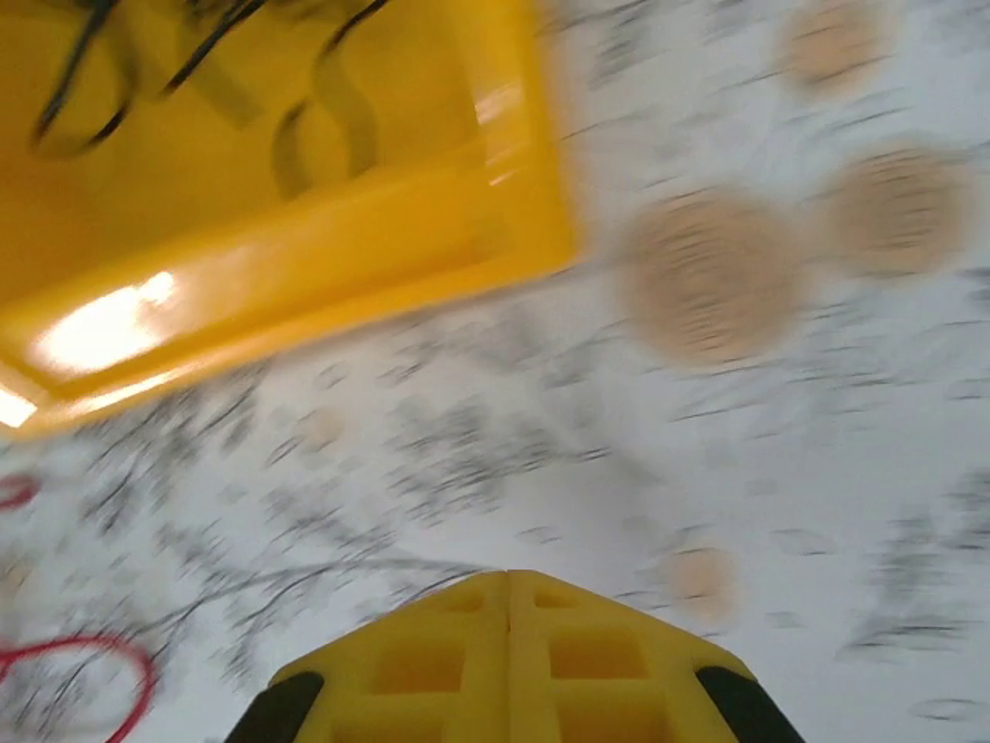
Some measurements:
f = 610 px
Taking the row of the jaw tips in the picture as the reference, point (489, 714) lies below it.
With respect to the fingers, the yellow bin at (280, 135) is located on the left.
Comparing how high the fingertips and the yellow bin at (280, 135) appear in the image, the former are lower.
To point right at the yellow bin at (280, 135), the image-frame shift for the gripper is up.
